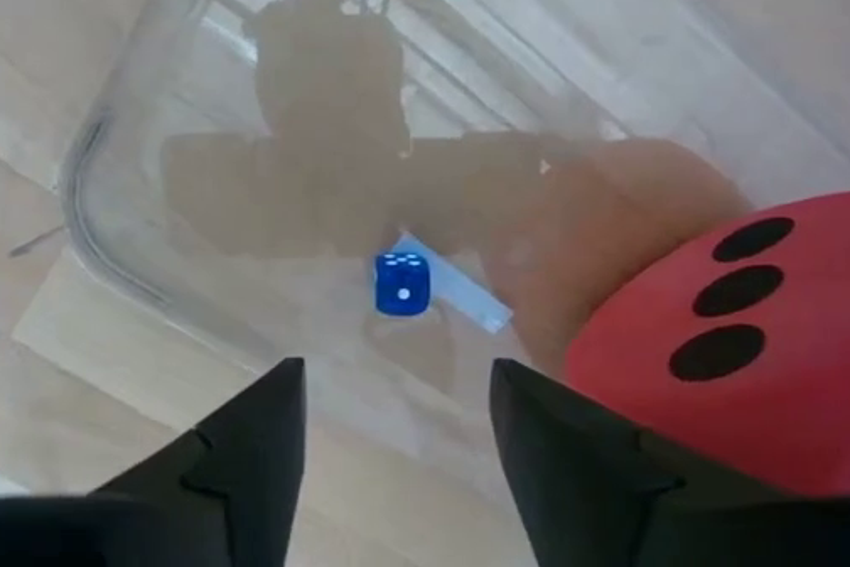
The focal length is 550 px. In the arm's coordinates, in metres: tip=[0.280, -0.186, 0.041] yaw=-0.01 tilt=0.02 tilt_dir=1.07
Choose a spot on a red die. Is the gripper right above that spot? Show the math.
Red die: pixel (736, 353)
Spot straight below the gripper: (387, 301)
Gap right in the picture ~ 0.061 m
Gap up in the picture ~ 0.011 m (measured parallel to the ground, though from here the point appears below the landing spot)
Picture right, in the arm's axes = (cos(yaw), sin(yaw)) = (cos(-0.01), sin(-0.01)) = (1.000, -0.010)
Picture up, in the arm's axes = (-sin(yaw), cos(yaw)) = (0.010, 1.000)
Move = gap right * picture right + gap up * picture up = 0.061 * (1.000, -0.010) + 0.011 * (0.010, 1.000) = (0.061, 0.010) m
Target = tip + move = (0.280, -0.186) + (0.061, 0.010) = (0.341, -0.176) m
Length of the move = sqrt(0.061**2 + 0.010**2) = 0.062 m
Lined up (within 0.02 m)? 0.062 >= 0.02, so no
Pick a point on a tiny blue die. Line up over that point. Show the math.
Tiny blue die: pixel (403, 284)
Spot straight below the gripper: (387, 301)
Gap right in the picture ~ 0.005 m
Gap up in the picture ~ 0.005 m
Picture right, in the arm's axes = (cos(yaw), sin(yaw)) = (cos(-0.01), sin(-0.01)) = (1.000, -0.010)
Picture up, in the arm's axes = (-sin(yaw), cos(yaw)) = (0.010, 1.000)
Move = gap right * picture right + gap up * picture up = 0.005 * (1.000, -0.010) + 0.005 * (0.010, 1.000) = (0.005, 0.005) m
Target = tip + move = (0.280, -0.186) + (0.005, 0.005) = (0.285, -0.181) m
Length of the move = sqrt(0.005**2 + 0.005**2) = 0.007 m
Already lined up (within 0.02 m)? 0.007 < 0.02, so yes
